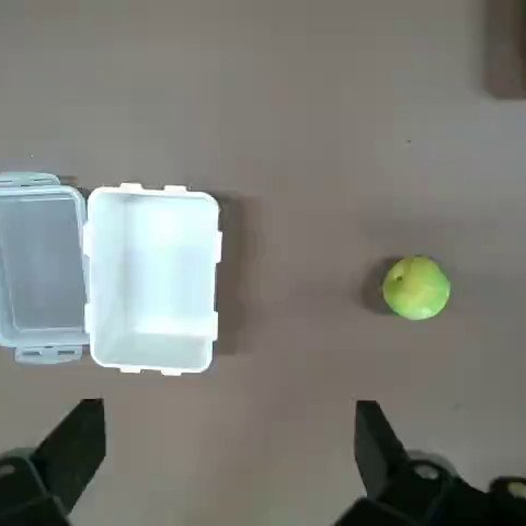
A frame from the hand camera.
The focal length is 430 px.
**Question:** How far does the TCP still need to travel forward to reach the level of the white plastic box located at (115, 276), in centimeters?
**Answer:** 41.0 centimeters.

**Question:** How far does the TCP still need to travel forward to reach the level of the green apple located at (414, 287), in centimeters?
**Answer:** 39.5 centimeters.

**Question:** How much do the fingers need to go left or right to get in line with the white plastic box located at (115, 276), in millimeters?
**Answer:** 185 millimeters left.

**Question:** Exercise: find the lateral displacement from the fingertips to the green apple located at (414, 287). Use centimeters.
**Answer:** 20.7 centimeters right.

